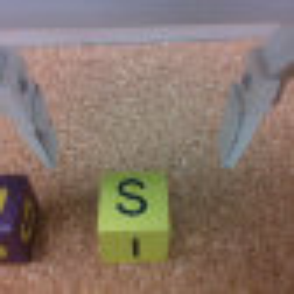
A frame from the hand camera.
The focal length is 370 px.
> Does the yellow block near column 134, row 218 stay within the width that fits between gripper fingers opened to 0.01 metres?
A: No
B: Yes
A
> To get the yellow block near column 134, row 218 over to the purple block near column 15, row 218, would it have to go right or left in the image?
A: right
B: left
B
